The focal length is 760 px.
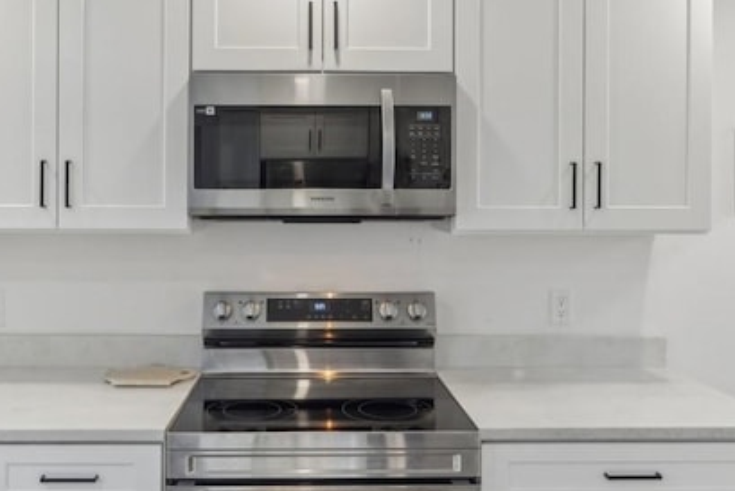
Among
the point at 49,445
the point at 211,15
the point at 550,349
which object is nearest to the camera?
the point at 49,445

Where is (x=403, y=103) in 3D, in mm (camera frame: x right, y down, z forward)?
(103, -412, 2203)

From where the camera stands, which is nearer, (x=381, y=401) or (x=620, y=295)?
(x=381, y=401)

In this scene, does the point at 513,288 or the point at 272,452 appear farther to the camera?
the point at 513,288

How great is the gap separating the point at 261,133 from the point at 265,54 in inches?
9.4

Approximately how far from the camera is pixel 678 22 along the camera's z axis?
2.29m

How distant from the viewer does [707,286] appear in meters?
2.71

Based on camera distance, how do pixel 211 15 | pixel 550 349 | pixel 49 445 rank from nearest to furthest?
pixel 49 445 < pixel 211 15 < pixel 550 349

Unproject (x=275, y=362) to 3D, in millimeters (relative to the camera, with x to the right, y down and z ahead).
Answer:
(-298, 375, 2471)

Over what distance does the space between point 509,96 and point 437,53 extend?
0.25 meters

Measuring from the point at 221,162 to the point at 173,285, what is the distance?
578 mm

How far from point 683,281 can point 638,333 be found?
24cm

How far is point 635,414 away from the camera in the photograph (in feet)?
6.82

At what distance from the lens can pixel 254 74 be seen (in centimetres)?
219

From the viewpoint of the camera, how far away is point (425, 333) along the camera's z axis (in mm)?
2531

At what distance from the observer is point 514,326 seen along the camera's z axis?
2634 millimetres

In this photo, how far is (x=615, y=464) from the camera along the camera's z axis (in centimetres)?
199

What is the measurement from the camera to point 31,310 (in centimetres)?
251

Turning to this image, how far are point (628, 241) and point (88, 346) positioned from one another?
1851 mm

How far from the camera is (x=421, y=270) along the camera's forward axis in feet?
8.52

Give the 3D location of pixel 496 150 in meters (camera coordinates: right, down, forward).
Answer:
(0.38, -0.28, 2.29)

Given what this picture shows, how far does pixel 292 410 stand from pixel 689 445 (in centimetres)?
103

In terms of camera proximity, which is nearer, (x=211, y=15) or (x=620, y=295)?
(x=211, y=15)
